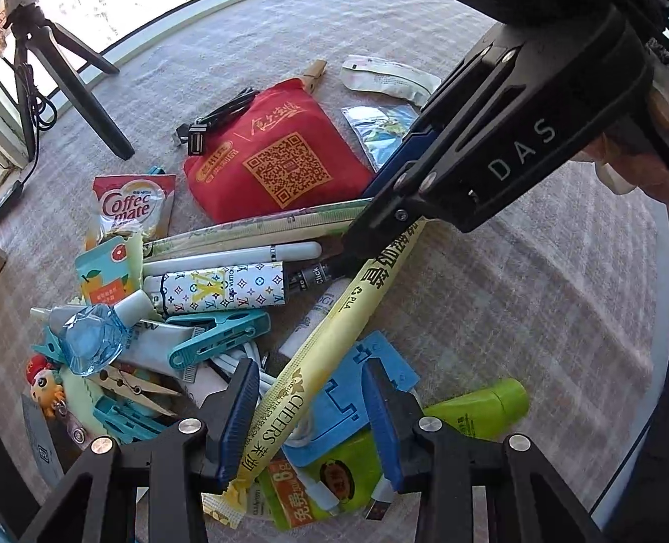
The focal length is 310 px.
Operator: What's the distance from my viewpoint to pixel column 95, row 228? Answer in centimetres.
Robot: 15.7 centimetres
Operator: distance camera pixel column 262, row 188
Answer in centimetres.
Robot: 15.5 centimetres
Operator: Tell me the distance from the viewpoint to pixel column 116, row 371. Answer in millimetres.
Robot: 118 millimetres
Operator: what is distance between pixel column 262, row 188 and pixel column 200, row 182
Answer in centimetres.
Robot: 4.9 centimetres
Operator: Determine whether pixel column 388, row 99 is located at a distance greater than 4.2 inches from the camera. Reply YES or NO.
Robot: YES
